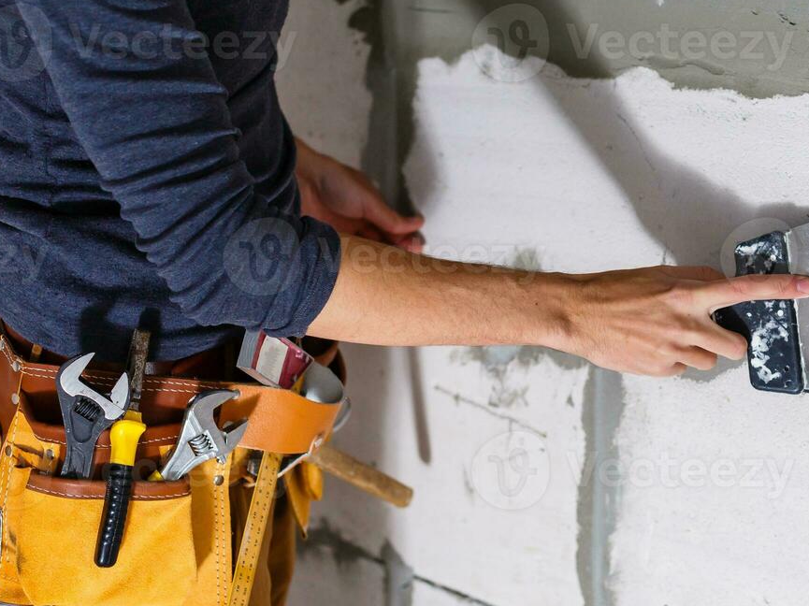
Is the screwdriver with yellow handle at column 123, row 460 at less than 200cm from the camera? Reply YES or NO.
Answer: YES.
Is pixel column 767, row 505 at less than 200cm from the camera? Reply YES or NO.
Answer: YES.
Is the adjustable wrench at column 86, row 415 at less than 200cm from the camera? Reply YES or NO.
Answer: YES.
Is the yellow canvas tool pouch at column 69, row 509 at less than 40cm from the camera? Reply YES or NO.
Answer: NO.
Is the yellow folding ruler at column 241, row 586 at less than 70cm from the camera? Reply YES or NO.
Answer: NO.
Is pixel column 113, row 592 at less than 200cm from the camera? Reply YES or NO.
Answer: YES.
